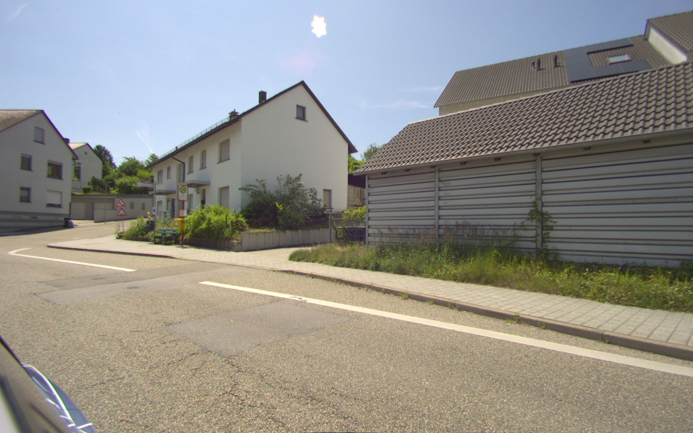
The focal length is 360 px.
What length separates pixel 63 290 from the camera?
758 cm

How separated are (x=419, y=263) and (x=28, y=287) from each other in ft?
29.0

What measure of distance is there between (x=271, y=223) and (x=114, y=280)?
9562 mm

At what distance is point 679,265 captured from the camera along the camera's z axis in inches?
244

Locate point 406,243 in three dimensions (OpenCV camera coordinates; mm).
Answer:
(1761, 720, 9651)

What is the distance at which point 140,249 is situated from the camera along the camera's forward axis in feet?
54.6

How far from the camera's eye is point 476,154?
8313 mm

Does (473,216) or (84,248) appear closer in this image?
(473,216)

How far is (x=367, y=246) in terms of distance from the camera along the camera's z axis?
11.9m

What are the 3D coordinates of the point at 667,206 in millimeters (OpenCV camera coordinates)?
(5827, -145, 6431)

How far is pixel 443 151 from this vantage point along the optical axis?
9551 millimetres

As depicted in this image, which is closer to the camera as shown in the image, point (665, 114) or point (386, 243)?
point (665, 114)

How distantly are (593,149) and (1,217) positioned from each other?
1552 inches

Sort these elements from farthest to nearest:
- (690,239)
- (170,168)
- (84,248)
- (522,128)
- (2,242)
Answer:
1. (170,168)
2. (2,242)
3. (84,248)
4. (522,128)
5. (690,239)

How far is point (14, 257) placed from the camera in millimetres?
14447

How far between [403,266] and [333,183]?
1628 cm

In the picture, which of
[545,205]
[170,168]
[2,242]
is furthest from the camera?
[170,168]

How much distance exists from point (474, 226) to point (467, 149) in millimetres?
1909

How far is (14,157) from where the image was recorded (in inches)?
1198

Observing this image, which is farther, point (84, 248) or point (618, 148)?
point (84, 248)

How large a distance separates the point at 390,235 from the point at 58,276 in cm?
882

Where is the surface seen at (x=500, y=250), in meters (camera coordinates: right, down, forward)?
(3.48, 0.75, 7.85)

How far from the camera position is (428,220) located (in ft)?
32.0
